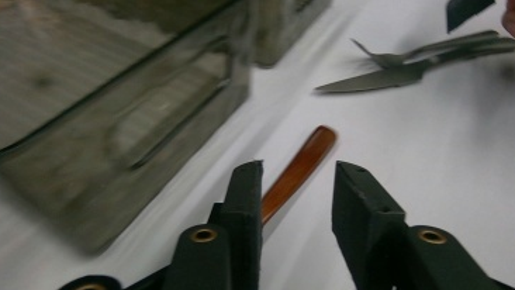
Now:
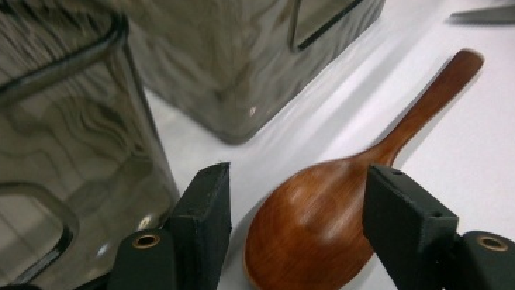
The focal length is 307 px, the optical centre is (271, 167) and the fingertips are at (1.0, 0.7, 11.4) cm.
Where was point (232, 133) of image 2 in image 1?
[90, 246]
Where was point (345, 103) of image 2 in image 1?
[208, 194]
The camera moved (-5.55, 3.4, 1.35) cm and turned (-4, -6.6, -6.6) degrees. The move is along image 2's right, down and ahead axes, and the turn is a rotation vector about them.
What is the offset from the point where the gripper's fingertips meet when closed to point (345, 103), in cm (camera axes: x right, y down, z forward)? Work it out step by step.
In image 1: (208, 194)
Lens distortion: small
Without the rotation = (208, 194) rotated by (4, 6.6, 6.6) degrees = (243, 167)
Disparity in x = 243 − 345 = -102 px
Pixels from centre = 243 − 271 = -28 px
Depth = (focal length × move right − pixels from centre × move ahead) / disparity = (307 × (-5.55) − (-28) × 1.35) / (-102) = (-1703.85 − (-37.8)) / (-102) = -1666.05 / (-102) = 16.3 cm
Right of the camera = (x − centre x) × depth / focal length = (345 − 271) × 16.3 / 307 = 3.9 cm
Down from the camera = (y − centre y) × depth / focal length = (103 − 167) × 16.3 / 307 = -3.4 cm
From the fingertips = (right, down, depth) − fingertips = (3.9, -3.4, 16.3) − (1.0, 0.7, 11.4) = (2.9, -4.1, 4.9) cm
Is that point where the fingertips would close? no
